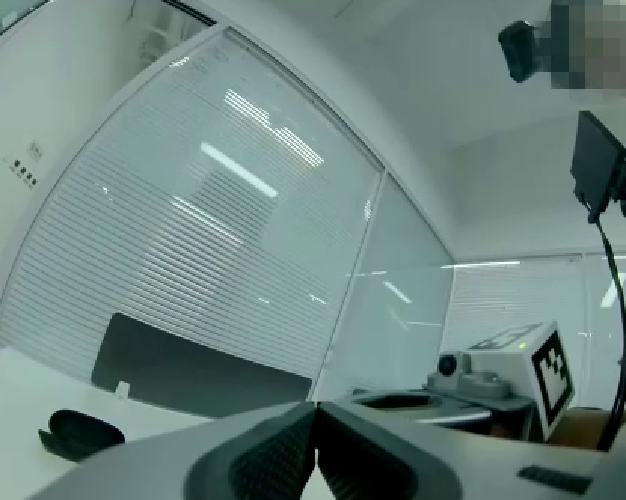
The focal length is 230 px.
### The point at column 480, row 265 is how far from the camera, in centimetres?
151 cm.

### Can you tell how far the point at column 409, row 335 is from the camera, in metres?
1.18 m.

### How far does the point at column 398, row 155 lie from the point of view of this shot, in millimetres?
1341 mm.

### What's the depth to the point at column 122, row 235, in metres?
0.53 m.

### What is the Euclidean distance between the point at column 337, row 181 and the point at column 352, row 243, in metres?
0.29 m.

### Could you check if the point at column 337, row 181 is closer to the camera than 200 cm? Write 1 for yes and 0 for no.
1

